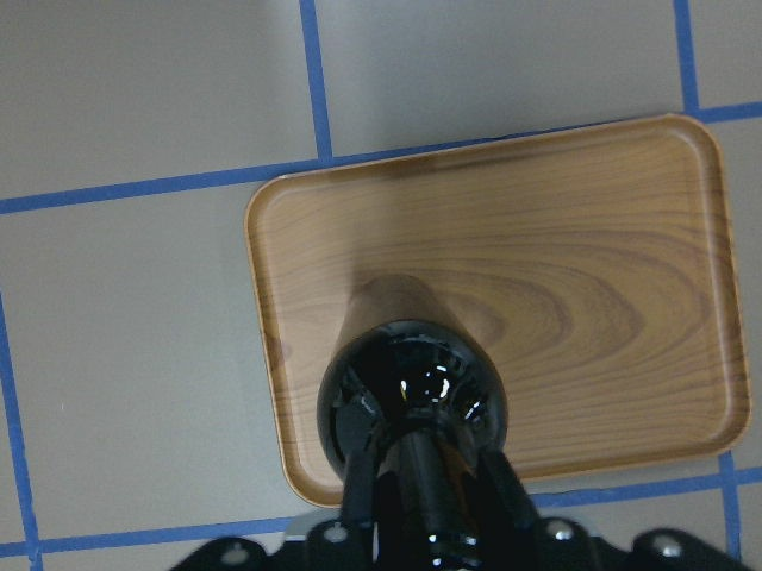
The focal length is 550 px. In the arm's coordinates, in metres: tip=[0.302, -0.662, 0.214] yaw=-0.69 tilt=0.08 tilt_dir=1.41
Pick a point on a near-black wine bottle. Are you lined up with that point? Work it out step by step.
Near-black wine bottle: pixel (411, 386)
Going straight down, the gripper lands at: (426, 484)
Offset right in the image ≈ -0.003 m
Offset up in the image ≈ 0.023 m
Image right, in the arm's axes = (cos(yaw), sin(yaw)) = (cos(-0.69), sin(-0.69)) = (0.771, -0.637)
Image up, in the arm's axes = (-sin(yaw), cos(yaw)) = (0.637, 0.771)
Move = offset right × image right + offset up × image up = -0.003 × (0.771, -0.637) + 0.023 × (0.637, 0.771) = (0.012, 0.020) m
Goal = tip + move = (0.302, -0.662) + (0.012, 0.020) = (0.314, -0.642) m
Distance to move = √(0.012² + 0.020²) = 0.023 m
Lined up (within 0.02 m)? 0.023 ≥ 0.02, so no
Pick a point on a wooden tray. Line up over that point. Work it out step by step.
Wooden tray: pixel (595, 274)
Going straight down, the gripper lands at: (426, 484)
Offset right in the image ≈ 0.120 m
Offset up in the image ≈ 0.057 m
Image right, in the arm's axes = (cos(yaw), sin(yaw)) = (cos(-0.69), sin(-0.69)) = (0.771, -0.637)
Image up, in the arm's axes = (-sin(yaw), cos(yaw)) = (0.637, 0.771)
Move = offset right × image right + offset up × image up = 0.120 × (0.771, -0.637) + 0.057 × (0.637, 0.771) = (0.129, -0.032) m
Goal = tip + move = (0.302, -0.662) + (0.129, -0.032) = (0.431, -0.694) m
Distance to move = √(0.129² + (-0.032)²) = 0.133 m
Already lined up (within 0.02 m)? 0.133 ≥ 0.02, so no
